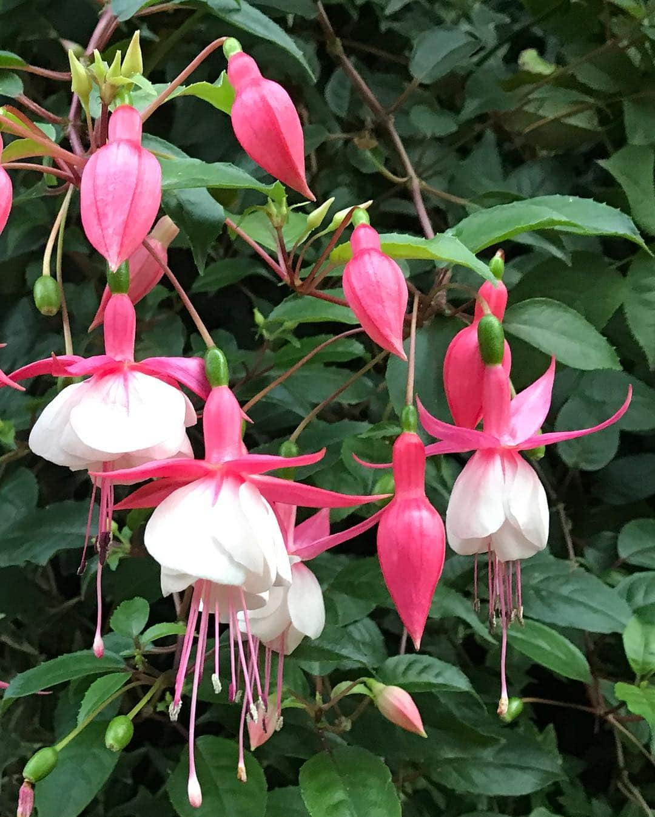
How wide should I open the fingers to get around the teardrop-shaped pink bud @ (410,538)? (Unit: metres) Probably around 0.013 m.
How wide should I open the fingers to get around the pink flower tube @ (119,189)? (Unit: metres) Probably around 0.014 m.
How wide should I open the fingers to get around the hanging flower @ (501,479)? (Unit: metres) Probably around 0.039 m.
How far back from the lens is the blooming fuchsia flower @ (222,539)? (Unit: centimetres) Roughly 18.3 cm.
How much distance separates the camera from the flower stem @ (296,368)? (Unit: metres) The camera is 0.241 m from the flower stem @ (296,368).
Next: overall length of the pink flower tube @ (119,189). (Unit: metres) Maybe 0.029 m.
